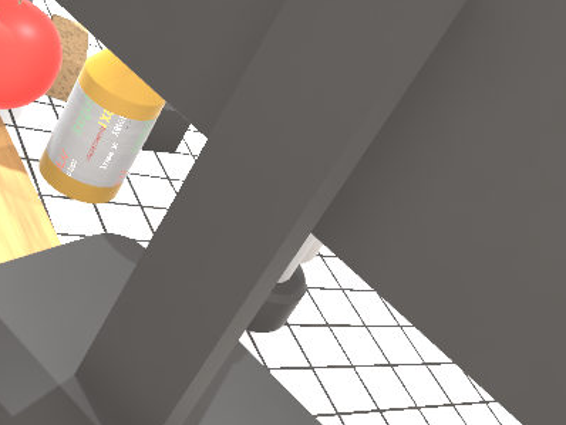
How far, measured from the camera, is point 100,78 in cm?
53.4

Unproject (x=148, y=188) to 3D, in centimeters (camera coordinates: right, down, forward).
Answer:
(-9.9, -1.8, 63.0)

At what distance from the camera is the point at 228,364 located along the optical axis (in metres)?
0.507

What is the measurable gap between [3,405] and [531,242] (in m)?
0.253

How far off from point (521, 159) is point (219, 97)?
0.471ft

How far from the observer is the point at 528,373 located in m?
0.341

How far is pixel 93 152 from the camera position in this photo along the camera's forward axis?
1.821ft

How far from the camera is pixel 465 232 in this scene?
343mm

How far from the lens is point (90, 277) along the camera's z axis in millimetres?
506

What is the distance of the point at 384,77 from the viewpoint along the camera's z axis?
320 millimetres

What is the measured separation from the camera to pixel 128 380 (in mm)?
423

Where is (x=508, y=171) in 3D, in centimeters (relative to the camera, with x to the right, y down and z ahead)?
(8.8, -1.6, 32.9)
